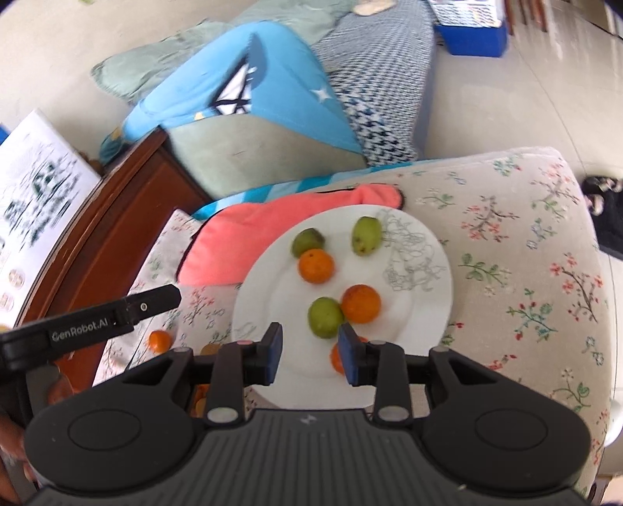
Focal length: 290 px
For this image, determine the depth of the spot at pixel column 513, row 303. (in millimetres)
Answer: 180 mm.
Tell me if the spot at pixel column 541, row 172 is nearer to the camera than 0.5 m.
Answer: Yes.
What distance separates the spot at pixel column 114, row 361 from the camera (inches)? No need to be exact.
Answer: 14 in.
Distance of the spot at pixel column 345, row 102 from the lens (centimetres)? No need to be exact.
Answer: 38 cm.
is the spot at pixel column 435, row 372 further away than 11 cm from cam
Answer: No.
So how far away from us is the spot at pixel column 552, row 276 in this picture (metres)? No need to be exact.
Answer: 0.17 m.
